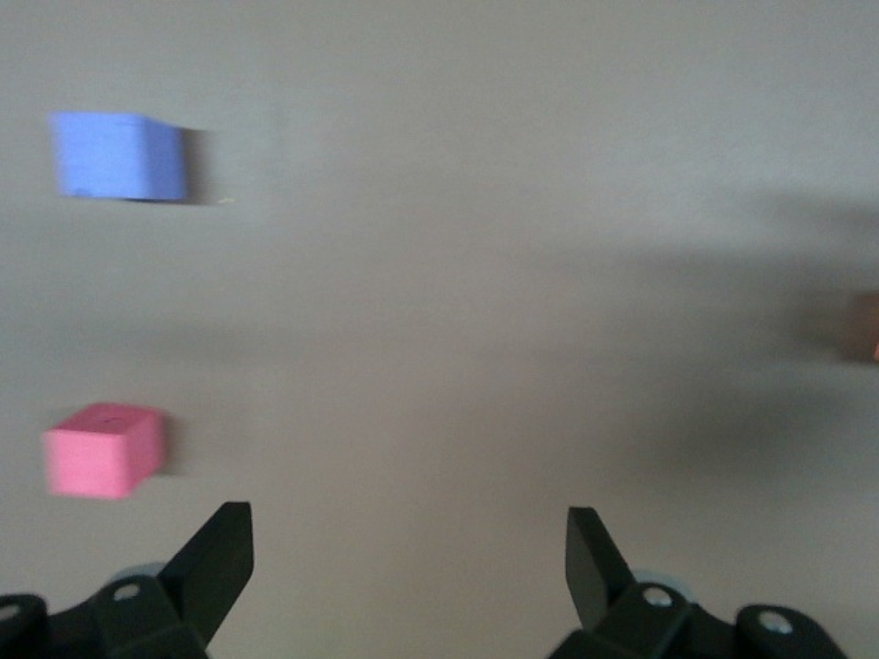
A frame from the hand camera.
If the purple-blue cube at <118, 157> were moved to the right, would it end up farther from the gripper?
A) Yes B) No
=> B
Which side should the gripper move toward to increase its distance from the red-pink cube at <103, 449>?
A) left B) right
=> B
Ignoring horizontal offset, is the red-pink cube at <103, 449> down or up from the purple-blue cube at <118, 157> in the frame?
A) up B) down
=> B
